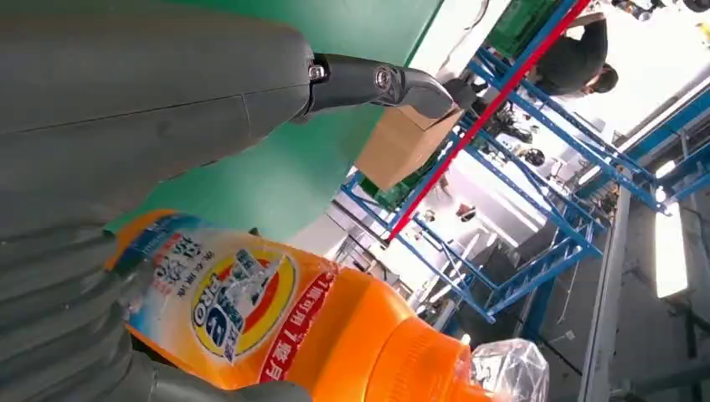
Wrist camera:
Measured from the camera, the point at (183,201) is forty-two centimetres away.
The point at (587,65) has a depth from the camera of two hundred forty centimetres.
